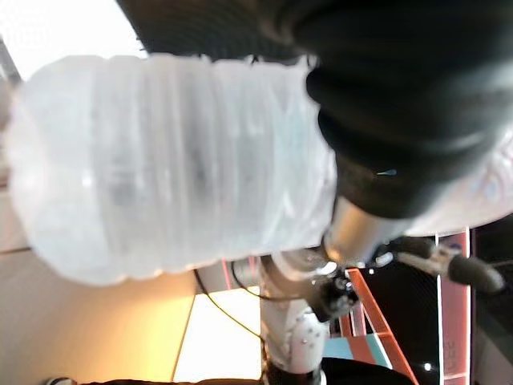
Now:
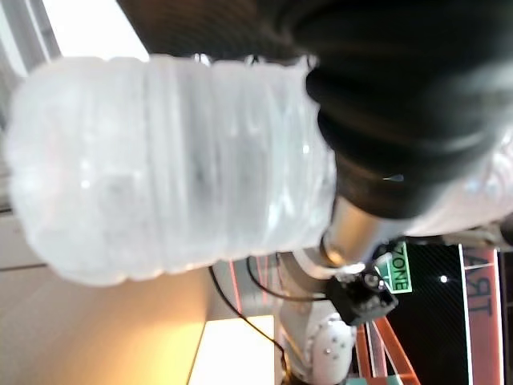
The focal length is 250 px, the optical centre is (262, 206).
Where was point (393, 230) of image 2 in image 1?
on the gripper
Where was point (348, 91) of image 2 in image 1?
on the gripper
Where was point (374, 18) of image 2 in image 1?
on the gripper
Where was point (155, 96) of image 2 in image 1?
moved
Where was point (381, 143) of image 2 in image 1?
on the gripper
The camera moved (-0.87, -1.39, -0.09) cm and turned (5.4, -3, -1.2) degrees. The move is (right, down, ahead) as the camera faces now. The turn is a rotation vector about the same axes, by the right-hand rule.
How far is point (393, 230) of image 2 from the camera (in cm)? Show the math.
In image 1: it moves with the camera, so can't triangulate
Depth by eye: about 8.4 cm
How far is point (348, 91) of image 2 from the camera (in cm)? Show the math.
In image 1: it moves with the camera, so can't triangulate
Depth by eye: about 6.4 cm
